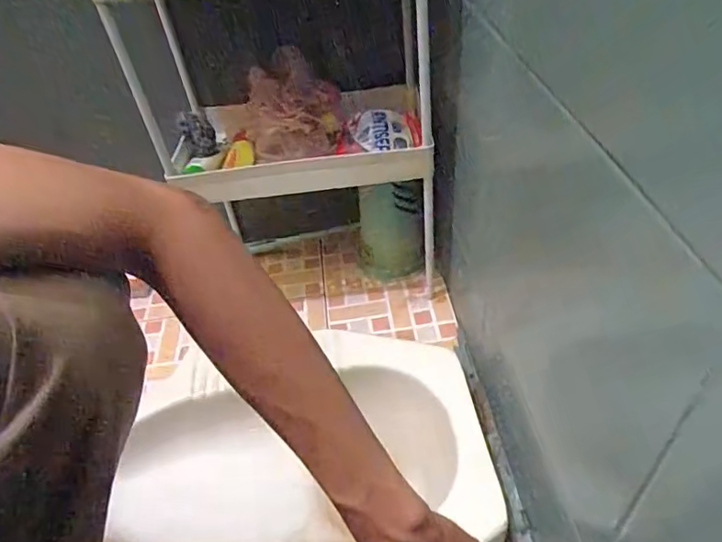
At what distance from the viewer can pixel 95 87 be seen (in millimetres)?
670

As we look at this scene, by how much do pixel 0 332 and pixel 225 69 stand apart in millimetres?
613

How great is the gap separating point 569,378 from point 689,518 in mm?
188

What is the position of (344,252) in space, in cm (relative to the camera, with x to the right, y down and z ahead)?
(-2.9, -3.3, 92.7)

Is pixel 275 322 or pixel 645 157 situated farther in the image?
pixel 645 157

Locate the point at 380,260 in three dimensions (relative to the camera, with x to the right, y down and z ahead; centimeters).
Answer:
(3.4, -1.8, 91.3)

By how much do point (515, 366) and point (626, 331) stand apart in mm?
146

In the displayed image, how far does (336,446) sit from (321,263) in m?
0.608

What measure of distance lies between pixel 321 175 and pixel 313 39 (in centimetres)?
18.7

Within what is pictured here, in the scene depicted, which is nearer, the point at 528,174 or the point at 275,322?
the point at 275,322

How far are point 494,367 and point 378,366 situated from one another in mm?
162

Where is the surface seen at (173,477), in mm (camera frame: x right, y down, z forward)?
(-238, 261, 678)

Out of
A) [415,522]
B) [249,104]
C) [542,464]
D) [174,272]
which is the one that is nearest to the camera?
[174,272]

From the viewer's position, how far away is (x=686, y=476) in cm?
54.9

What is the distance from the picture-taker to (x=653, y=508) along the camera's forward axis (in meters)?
0.559

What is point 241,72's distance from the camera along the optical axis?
76.3 centimetres

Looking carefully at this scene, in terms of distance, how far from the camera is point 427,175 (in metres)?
0.708

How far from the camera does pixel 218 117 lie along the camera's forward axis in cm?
86.5

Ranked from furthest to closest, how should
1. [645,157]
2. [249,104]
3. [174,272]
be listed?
[249,104], [645,157], [174,272]

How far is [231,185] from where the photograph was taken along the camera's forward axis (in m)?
0.737

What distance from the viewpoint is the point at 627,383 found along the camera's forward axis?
0.628 m

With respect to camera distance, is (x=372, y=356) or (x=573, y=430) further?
(x=372, y=356)

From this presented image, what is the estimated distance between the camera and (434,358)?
72.6cm
